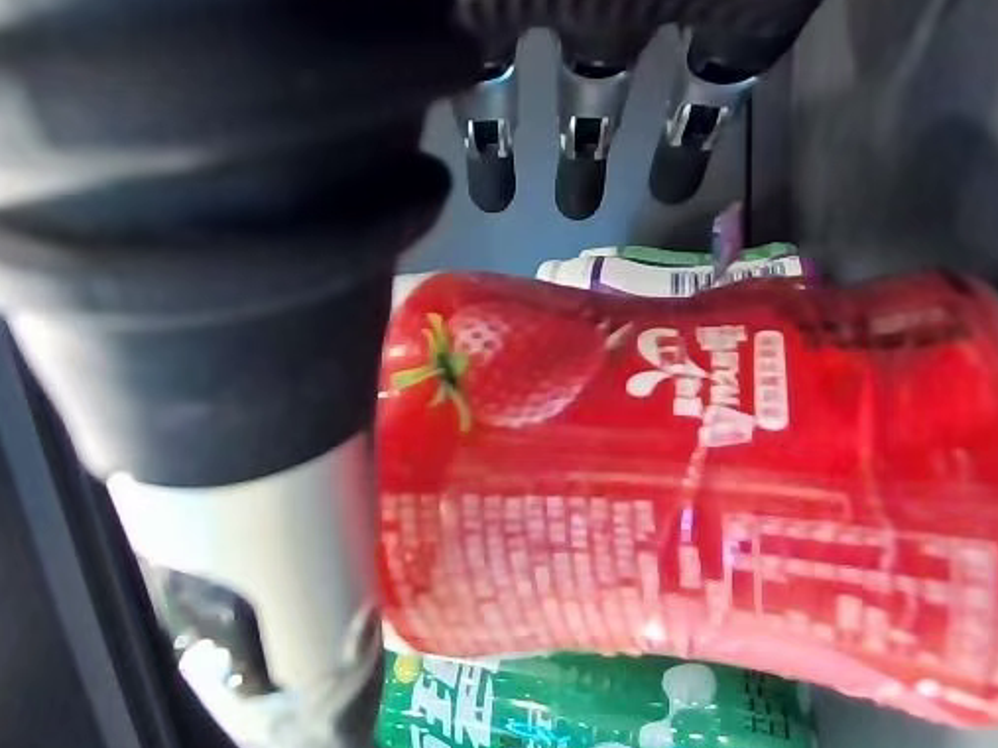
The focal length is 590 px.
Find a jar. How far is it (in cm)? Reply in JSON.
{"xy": [721, 487], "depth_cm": 7.9}
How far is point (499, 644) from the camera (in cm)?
9.4
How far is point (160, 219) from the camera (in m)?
0.05
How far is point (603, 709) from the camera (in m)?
0.21
